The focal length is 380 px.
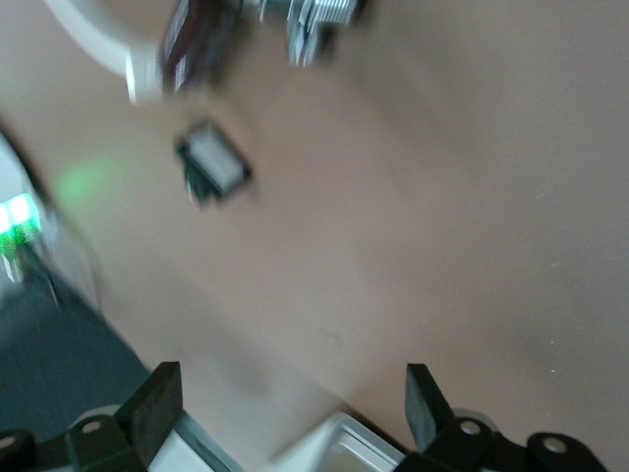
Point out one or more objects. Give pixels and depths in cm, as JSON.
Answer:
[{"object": "white-faced black switch", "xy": [212, 168], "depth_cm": 26.1}]

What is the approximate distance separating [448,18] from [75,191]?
0.442 metres

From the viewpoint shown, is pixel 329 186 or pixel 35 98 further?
pixel 35 98

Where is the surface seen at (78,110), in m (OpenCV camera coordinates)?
(-0.220, -0.119, 0.347)

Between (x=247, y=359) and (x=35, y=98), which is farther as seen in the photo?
(x=247, y=359)

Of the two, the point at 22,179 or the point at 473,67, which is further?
the point at 22,179

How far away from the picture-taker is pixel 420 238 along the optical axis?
0.781 feet

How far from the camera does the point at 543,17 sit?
14.9cm

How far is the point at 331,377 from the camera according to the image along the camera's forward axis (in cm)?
38.6

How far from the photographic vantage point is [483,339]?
10.17 inches

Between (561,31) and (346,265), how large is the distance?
0.604 ft

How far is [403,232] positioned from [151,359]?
0.573 meters

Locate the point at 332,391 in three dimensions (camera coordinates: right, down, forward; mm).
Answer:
(16, 161, 403)

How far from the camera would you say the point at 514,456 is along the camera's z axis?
99 mm

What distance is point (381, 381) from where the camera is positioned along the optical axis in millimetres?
346

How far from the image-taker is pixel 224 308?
41.8cm

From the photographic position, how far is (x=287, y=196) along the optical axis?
0.901 feet

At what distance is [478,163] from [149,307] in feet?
1.557
